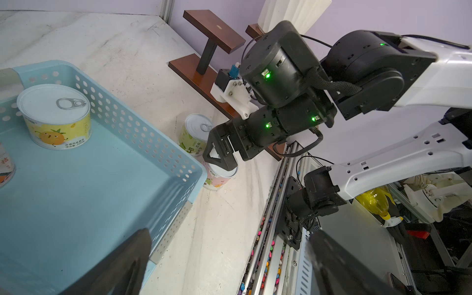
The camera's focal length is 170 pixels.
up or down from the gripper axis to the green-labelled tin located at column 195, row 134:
Down
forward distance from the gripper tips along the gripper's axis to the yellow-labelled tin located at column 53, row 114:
16.7 centimetres
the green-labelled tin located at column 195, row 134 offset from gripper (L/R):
Left by 7.8 centimetres
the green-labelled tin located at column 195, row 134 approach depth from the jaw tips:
26.8 centimetres
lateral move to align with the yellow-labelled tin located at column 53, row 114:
Left by 25.4 centimetres
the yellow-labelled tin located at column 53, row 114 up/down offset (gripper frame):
Up by 1.8 centimetres
